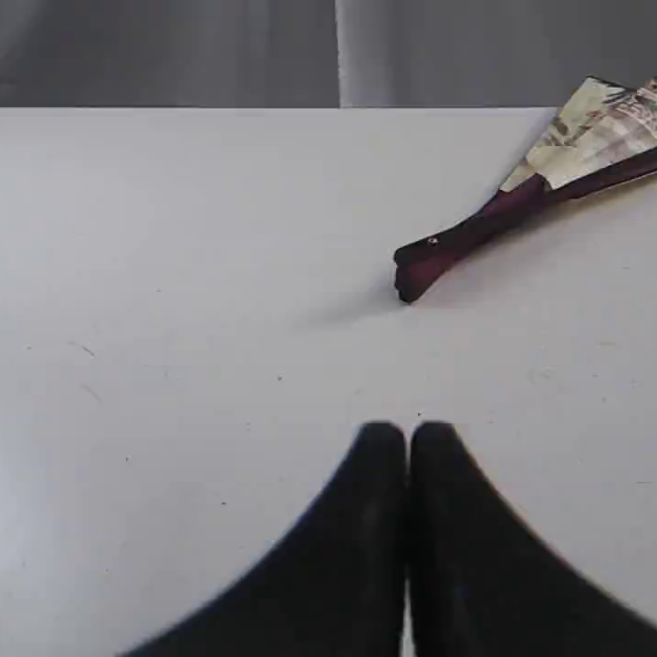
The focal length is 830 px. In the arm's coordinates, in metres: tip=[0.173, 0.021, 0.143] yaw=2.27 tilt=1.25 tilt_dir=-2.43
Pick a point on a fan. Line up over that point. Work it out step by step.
Fan: pixel (588, 174)
Where the gripper would land: below the picture
Error right in the picture ≈ 0.114 m
Error up in the picture ≈ 0.390 m
Picture right, in the arm's axes = (cos(yaw), sin(yaw)) = (cos(2.27), sin(2.27)) = (-0.644, 0.765)
Picture up, in the arm's axes = (-sin(yaw), cos(yaw)) = (-0.765, -0.644)
Move = error right · picture right + error up · picture up = 0.114 · (-0.644, 0.765) + 0.390 · (-0.765, -0.644) = (-0.372, -0.164) m
Target = tip + move = (0.173, 0.021) + (-0.372, -0.164) = (-0.199, -0.143) m
Length of the move = √((-0.372)² + (-0.164)²) = 0.407 m
Lined up already (within 0.02 m)? 0.407 ≥ 0.02, so no
